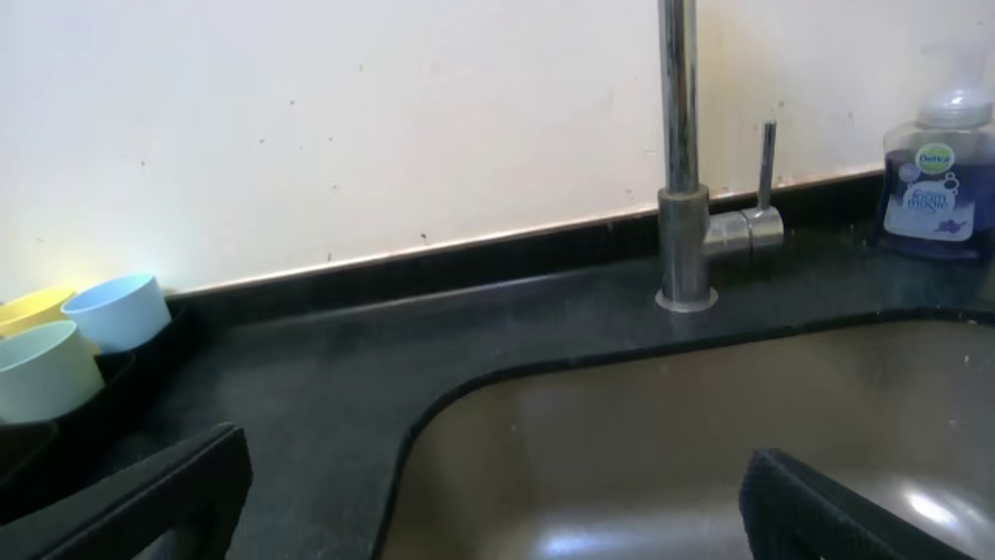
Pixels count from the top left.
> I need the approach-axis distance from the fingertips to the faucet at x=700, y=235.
Around 0.288 metres to go.
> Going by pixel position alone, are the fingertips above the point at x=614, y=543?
Yes.
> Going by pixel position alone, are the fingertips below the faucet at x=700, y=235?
Yes.
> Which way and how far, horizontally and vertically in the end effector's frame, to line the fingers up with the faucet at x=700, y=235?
Move the gripper 0.149 metres right and 0.073 metres down.
